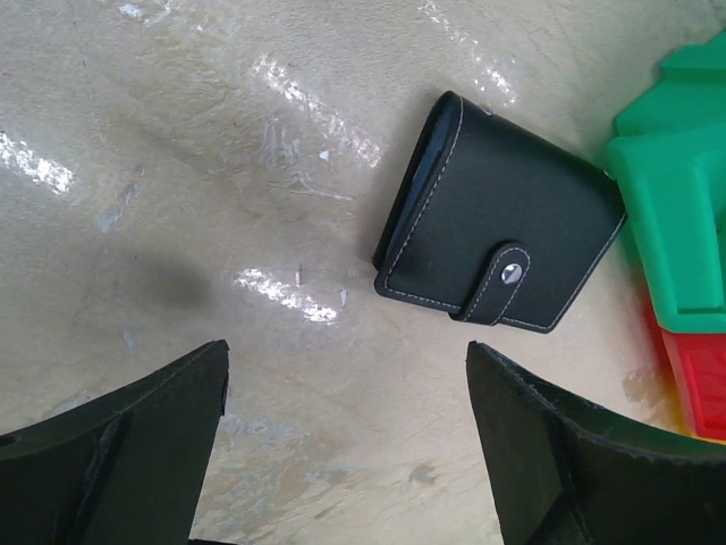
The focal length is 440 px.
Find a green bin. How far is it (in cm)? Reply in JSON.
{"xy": [669, 204], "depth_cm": 17.6}
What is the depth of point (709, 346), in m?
0.225
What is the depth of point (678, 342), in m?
0.231
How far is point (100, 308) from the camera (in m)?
0.151
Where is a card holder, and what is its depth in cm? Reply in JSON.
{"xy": [499, 227], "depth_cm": 17.2}
